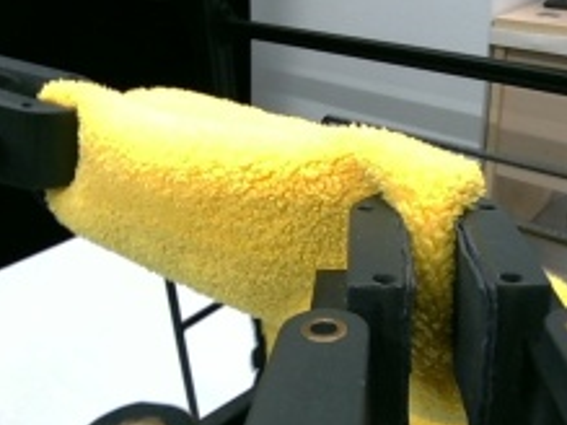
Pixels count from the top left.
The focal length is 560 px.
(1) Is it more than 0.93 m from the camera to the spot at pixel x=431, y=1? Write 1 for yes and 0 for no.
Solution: 1
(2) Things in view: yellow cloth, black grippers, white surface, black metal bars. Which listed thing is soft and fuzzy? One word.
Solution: Cloth
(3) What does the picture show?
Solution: Black grippers hold a fuzzy yellow cloth above a white surface, with black metal bars behind it.
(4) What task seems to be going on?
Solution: Robot grippers seem to be handling a yellow cloth, perhaps to fold or hang it.
